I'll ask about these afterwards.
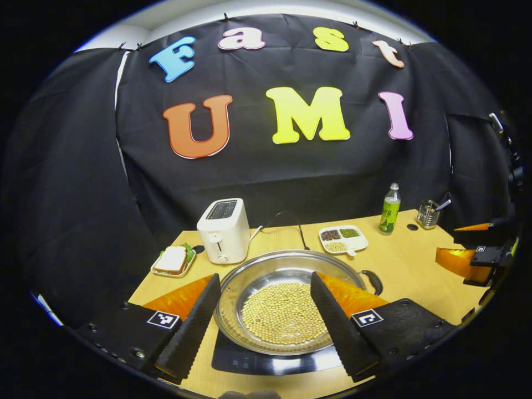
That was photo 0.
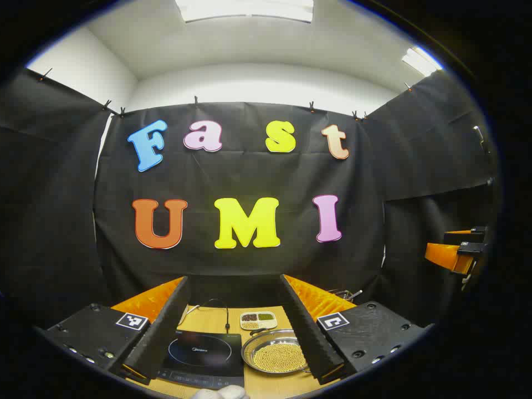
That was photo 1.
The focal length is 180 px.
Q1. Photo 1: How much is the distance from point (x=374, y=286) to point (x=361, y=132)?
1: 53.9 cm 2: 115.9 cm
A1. 2

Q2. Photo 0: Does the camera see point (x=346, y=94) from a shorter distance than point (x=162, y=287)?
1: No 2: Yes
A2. 1

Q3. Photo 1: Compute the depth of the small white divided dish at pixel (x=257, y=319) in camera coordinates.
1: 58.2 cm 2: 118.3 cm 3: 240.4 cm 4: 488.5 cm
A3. 1

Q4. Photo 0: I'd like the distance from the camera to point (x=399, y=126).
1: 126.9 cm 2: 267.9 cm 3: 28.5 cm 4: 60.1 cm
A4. 4

